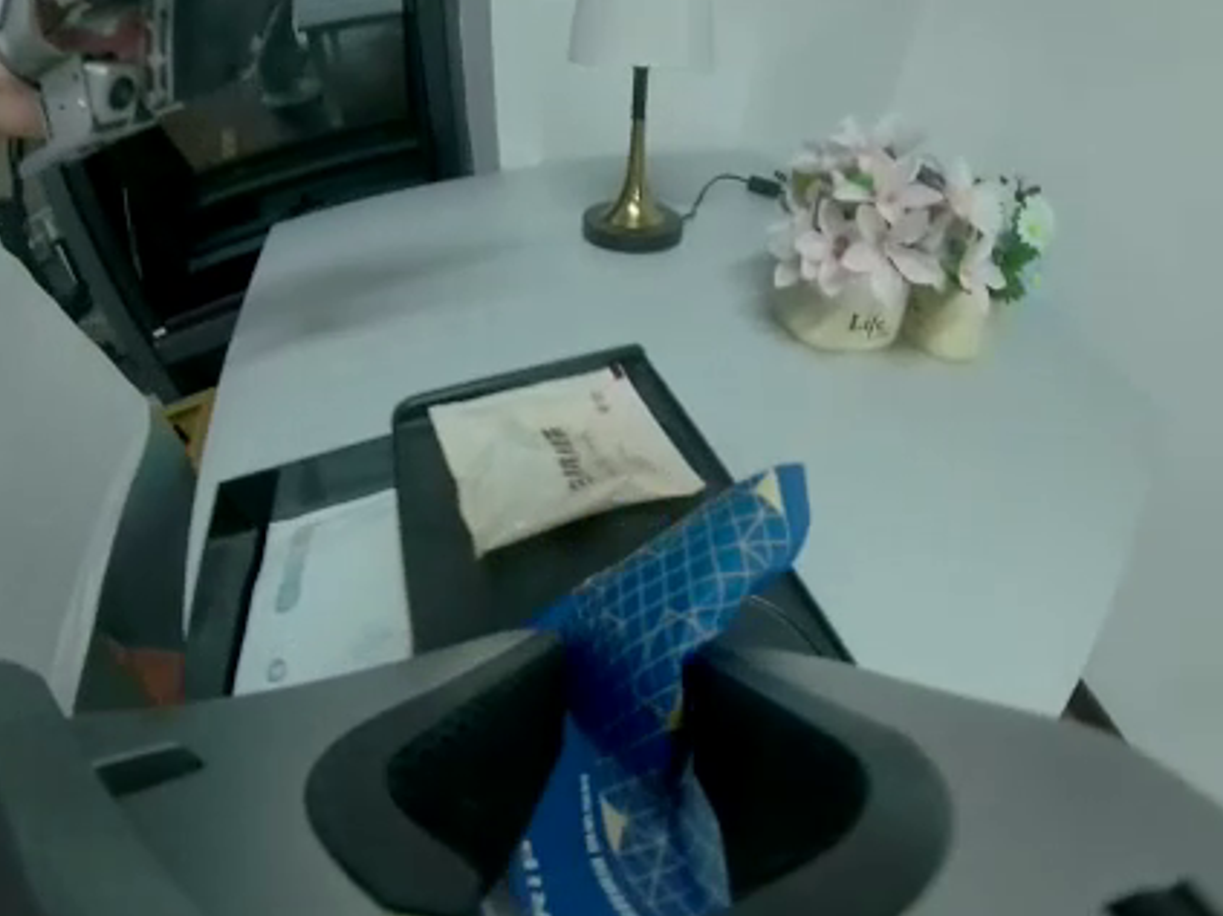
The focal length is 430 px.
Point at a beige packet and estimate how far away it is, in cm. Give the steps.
Position in the image: (553, 458)
Endpoints: (454, 482), (656, 423)
Apparent span = √((656 - 454)² + (482 - 423)²) = 210 px
Real span ≈ 9.4 cm
Distance = focal length × real span / apparent span = 430 × 9.4 / 210 = 19.2 cm
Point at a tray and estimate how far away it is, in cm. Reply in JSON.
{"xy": [446, 576], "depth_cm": 15.1}
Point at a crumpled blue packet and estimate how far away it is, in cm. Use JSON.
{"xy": [672, 648], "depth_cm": 9.2}
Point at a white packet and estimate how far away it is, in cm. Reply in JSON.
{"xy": [328, 588], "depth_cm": 18.0}
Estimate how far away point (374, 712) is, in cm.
6.1
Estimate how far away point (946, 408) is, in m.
0.337
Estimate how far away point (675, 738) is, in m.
0.090
